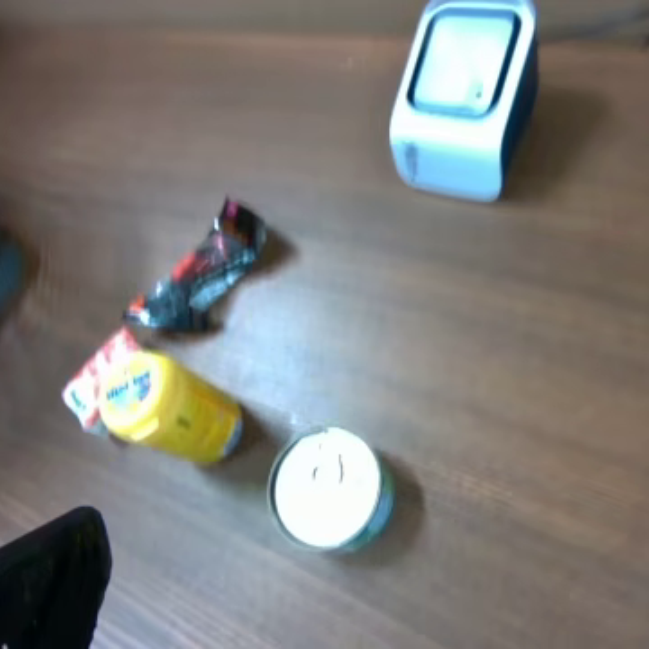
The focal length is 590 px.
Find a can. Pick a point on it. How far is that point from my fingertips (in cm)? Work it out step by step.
Where the fingertips would meet: at (389, 537), depth ≈ 9.5 cm
Can: at (330, 484), depth ≈ 35.9 cm
Ahead = object depth − fingertip depth = 35.9 − 9.5 = 26.4 cm
Right of the fingertips ≈ -3.7 cm
Down from the fingertips ≈ 6.4 cm
Total distance = √(ahead² + right² + down²) = √(26.4² + (-3.7)² + 6.4²) = 27.4 cm
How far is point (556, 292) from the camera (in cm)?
40.6
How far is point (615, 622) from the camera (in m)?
0.313
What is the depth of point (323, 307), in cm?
45.6
